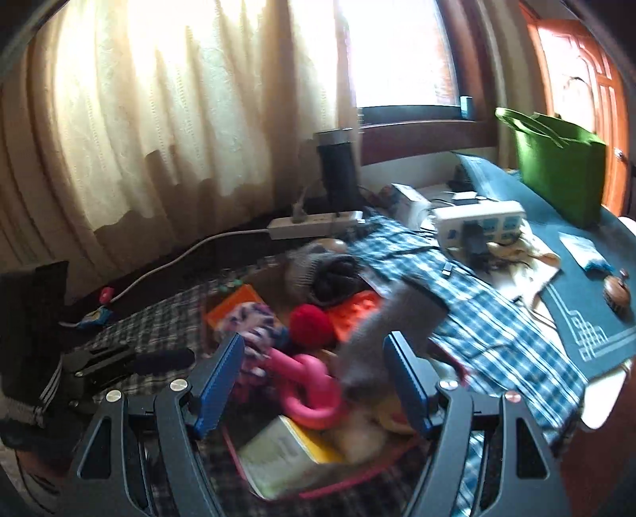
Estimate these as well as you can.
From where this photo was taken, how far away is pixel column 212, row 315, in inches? 8.5 in.
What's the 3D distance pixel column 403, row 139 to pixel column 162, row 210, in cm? It's about 72.1 cm.
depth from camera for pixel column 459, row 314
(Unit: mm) The depth is 247 mm.
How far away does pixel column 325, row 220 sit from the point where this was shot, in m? I'd estimate 0.455 m.
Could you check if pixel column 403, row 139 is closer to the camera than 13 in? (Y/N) N.
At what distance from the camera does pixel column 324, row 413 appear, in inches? It's roughly 5.9 in from the lens.
